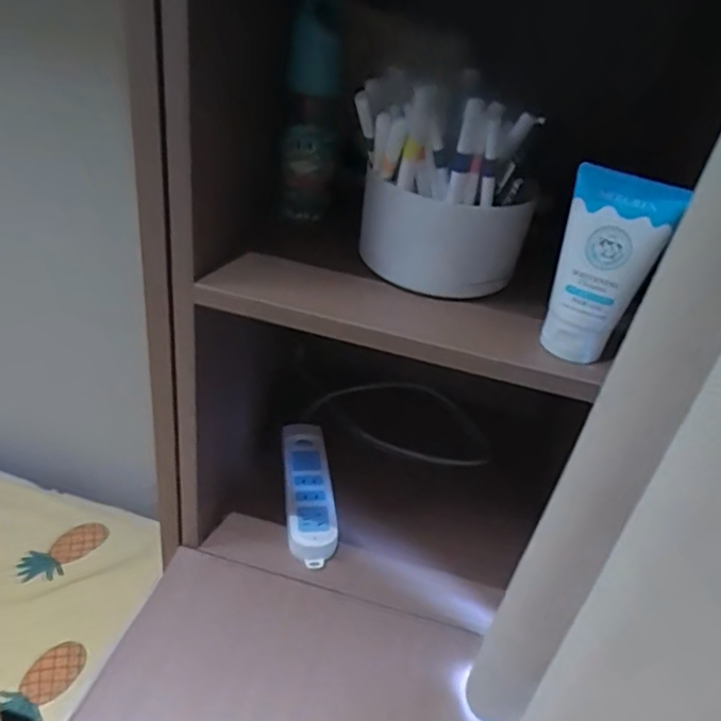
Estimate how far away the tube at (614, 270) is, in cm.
45.4
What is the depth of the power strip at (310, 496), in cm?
73.6
